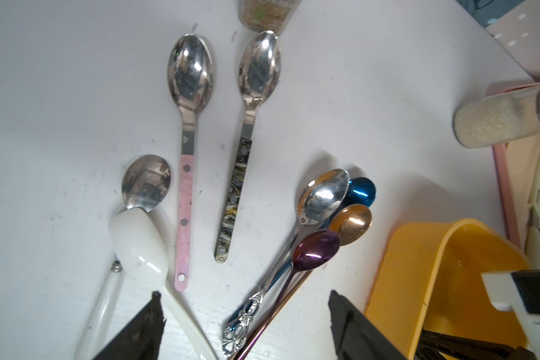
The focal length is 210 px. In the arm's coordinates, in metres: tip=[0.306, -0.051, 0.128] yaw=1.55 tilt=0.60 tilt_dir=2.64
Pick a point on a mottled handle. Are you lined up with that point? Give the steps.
Mottled handle: pixel (221, 250)
Spot straight below the gripper: (210, 247)
Offset right in the image ~ 0.010 m
Offset up in the image ~ -0.001 m
Image right, in the arm's axes = (cos(yaw), sin(yaw)) = (cos(1.55), sin(1.55)) = (0.021, 1.000)
Image up, in the arm's axes = (-sin(yaw), cos(yaw)) = (-1.000, 0.021)
Move = offset right * image right + offset up * image up = 0.010 * (0.021, 1.000) + (-0.001) * (-1.000, 0.021) = (0.001, 0.010) m
New position = tip + move = (0.306, -0.051) + (0.001, 0.010) = (0.307, -0.041) m
Length of the move = sqrt(0.001**2 + 0.010**2) = 0.010 m
Lined up (within 0.02 m)? 0.010 < 0.02, so yes
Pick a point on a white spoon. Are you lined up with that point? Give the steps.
White spoon: pixel (139, 247)
Spot straight below the gripper: (210, 247)
Offset right in the image ~ -0.060 m
Offset up in the image ~ 0.008 m
Image right, in the arm's axes = (cos(yaw), sin(yaw)) = (cos(1.55), sin(1.55)) = (0.021, 1.000)
Image up, in the arm's axes = (-sin(yaw), cos(yaw)) = (-1.000, 0.021)
Move = offset right * image right + offset up * image up = -0.060 * (0.021, 1.000) + 0.008 * (-1.000, 0.021) = (-0.009, -0.060) m
New position = tip + move = (0.306, -0.051) + (-0.009, -0.060) = (0.297, -0.111) m
Length of the move = sqrt((-0.009)**2 + (-0.060)**2) = 0.061 m
Lined up (within 0.02 m)? 0.061 >= 0.02, so no
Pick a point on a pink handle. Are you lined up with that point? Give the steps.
Pink handle: pixel (185, 183)
Spot straight below the gripper: (210, 247)
Offset right in the image ~ -0.023 m
Offset up in the image ~ 0.059 m
Image right, in the arm's axes = (cos(yaw), sin(yaw)) = (cos(1.55), sin(1.55)) = (0.021, 1.000)
Image up, in the arm's axes = (-sin(yaw), cos(yaw)) = (-1.000, 0.021)
Move = offset right * image right + offset up * image up = -0.023 * (0.021, 1.000) + 0.059 * (-1.000, 0.021) = (-0.059, -0.022) m
New position = tip + move = (0.306, -0.051) + (-0.059, -0.022) = (0.247, -0.073) m
Length of the move = sqrt((-0.059)**2 + (-0.022)**2) = 0.063 m
Lined up (within 0.02 m)? 0.063 >= 0.02, so no
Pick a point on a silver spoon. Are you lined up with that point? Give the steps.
Silver spoon: pixel (261, 59)
Spot straight below the gripper: (210, 247)
Offset right in the image ~ 0.044 m
Offset up in the image ~ 0.168 m
Image right, in the arm's axes = (cos(yaw), sin(yaw)) = (cos(1.55), sin(1.55)) = (0.021, 1.000)
Image up, in the arm's axes = (-sin(yaw), cos(yaw)) = (-1.000, 0.021)
Move = offset right * image right + offset up * image up = 0.044 * (0.021, 1.000) + 0.168 * (-1.000, 0.021) = (-0.167, 0.048) m
New position = tip + move = (0.306, -0.051) + (-0.167, 0.048) = (0.139, -0.003) m
Length of the move = sqrt((-0.167)**2 + 0.048**2) = 0.174 m
Lined up (within 0.02 m)? 0.174 >= 0.02, so no
